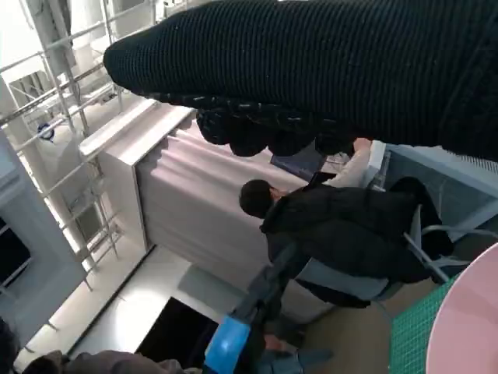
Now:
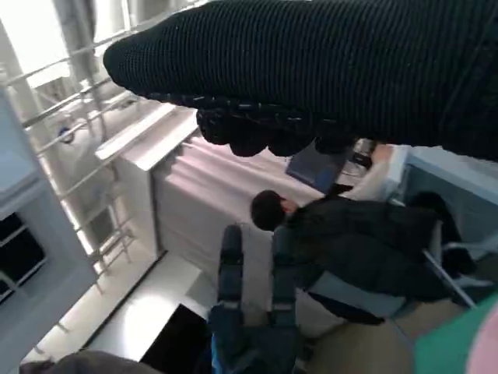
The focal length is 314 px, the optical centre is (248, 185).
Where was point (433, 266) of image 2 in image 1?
[414, 249]
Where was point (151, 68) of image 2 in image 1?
on the gripper
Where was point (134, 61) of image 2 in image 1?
on the gripper
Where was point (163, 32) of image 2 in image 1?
on the gripper
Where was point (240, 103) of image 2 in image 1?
on the gripper
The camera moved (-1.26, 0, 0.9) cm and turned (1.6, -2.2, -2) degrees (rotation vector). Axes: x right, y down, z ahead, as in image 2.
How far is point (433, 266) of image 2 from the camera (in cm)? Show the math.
Same point in image 1: (414, 249)
Lens distortion: small
Corrected for the turn = (414, 249) rotated by (-1.6, 2.2, 2) degrees = (428, 266)
Shift in x = 428 − 433 = -5 px, too small to triangulate
Depth by eye ≈ 102.2 cm
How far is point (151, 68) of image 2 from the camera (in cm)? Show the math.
Same point in image 1: it moves with the camera, so can't triangulate
Depth by eye ≈ 7.5 cm
